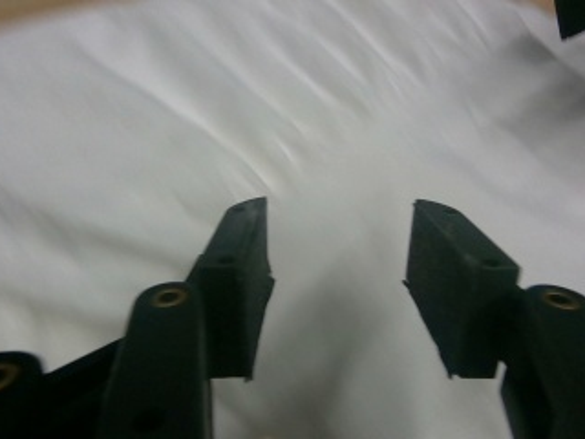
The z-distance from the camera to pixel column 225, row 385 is 0.14 m.
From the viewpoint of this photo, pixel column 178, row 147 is 0.22 m away.
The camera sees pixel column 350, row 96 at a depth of 0.25 m.
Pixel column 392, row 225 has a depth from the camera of 0.19 m.
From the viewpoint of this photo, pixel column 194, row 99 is 0.24 m away.
